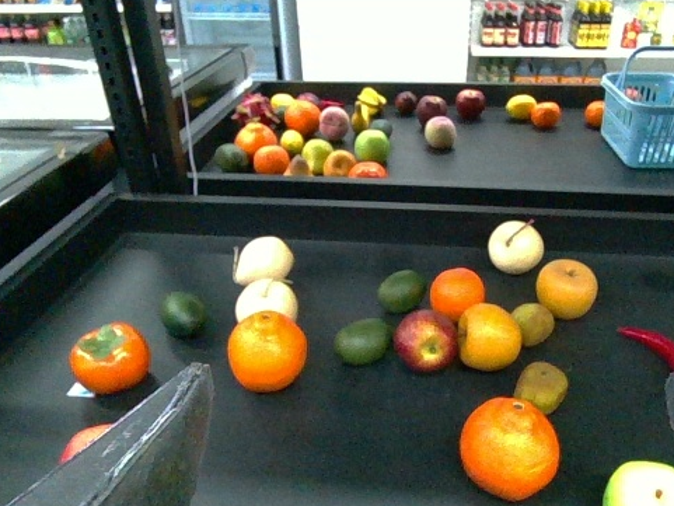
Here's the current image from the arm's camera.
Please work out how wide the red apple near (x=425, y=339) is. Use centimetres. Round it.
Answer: 8 centimetres.
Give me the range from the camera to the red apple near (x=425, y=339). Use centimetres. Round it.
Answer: 71 centimetres.
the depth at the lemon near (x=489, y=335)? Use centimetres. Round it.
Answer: 71 centimetres.
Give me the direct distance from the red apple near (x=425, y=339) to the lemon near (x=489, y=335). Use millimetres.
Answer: 82 millimetres.
